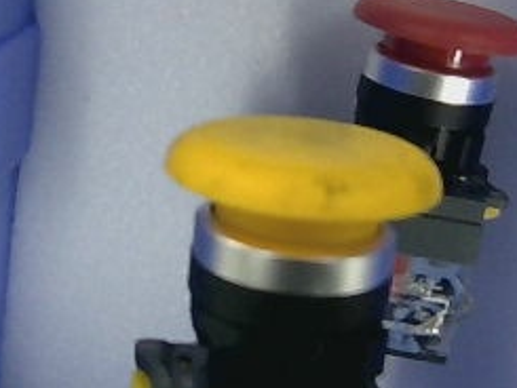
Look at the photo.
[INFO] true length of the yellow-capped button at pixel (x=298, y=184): 4.1 cm
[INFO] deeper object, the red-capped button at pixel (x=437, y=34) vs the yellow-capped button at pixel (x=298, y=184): the red-capped button
